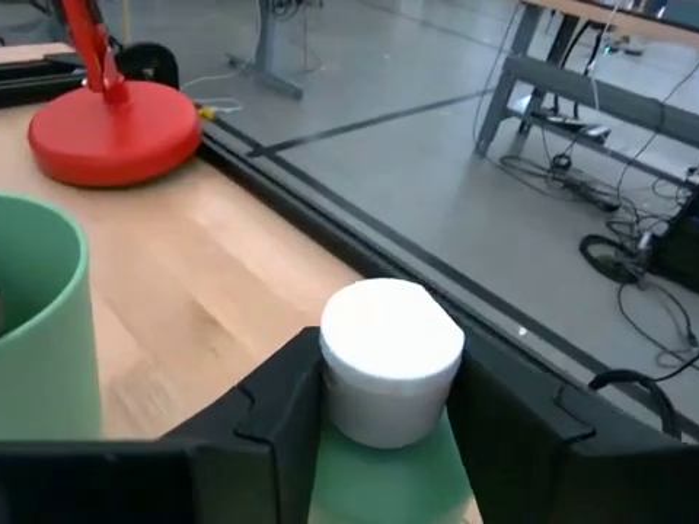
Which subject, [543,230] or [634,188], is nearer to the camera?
[543,230]

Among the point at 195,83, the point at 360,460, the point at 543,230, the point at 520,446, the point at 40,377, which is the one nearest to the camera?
the point at 520,446

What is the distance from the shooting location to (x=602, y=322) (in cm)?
174.1

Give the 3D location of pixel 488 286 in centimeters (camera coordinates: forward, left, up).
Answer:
(180.0, -52.4, -9.1)

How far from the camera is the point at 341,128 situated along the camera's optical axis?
2690 mm

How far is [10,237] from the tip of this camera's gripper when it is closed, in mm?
151

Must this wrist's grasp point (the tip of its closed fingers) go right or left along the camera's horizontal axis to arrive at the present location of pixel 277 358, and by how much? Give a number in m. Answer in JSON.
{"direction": "left", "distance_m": 0.020}

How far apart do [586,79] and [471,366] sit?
2.540 metres

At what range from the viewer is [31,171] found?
15.33 inches

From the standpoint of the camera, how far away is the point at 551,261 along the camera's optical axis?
2.001 meters

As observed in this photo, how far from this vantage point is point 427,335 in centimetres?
8.6

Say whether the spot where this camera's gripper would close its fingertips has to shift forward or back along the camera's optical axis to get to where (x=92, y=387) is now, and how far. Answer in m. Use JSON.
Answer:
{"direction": "forward", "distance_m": 0.072}

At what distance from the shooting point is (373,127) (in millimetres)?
2779

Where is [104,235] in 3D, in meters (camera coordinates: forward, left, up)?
(0.343, 0.182, 0.020)

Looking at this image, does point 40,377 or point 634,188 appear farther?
point 634,188

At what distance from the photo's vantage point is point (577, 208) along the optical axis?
7.869 ft

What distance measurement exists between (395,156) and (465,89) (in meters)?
1.446

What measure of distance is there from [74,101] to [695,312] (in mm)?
2205

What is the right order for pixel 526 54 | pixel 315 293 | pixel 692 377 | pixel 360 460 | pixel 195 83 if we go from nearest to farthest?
pixel 360 460, pixel 315 293, pixel 692 377, pixel 526 54, pixel 195 83

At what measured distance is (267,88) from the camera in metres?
2.961

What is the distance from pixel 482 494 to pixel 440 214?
2117 mm

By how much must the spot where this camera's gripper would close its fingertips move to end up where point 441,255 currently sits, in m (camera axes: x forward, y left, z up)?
(1.790, -0.361, 0.045)

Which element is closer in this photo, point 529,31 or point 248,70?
point 529,31

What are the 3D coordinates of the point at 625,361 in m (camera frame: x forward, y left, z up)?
(1.597, -0.922, -0.334)

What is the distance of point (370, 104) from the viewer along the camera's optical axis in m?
3.052

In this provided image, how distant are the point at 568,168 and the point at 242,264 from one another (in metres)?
2.723

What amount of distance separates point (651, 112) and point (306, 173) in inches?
60.49
